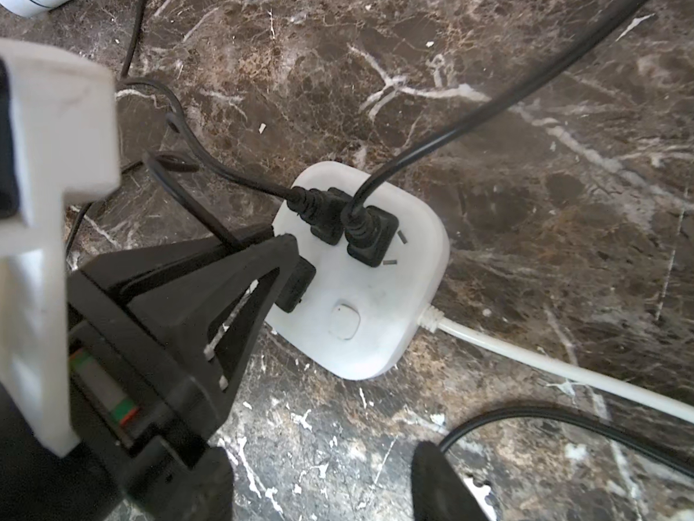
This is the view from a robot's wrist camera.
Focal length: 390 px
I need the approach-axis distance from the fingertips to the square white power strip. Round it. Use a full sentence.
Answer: The remaining forward travel before the fingers are even with the square white power strip is 0.10 meters.
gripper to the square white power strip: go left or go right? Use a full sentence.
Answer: In the photo, the square white power strip is found to the right of the gripper.
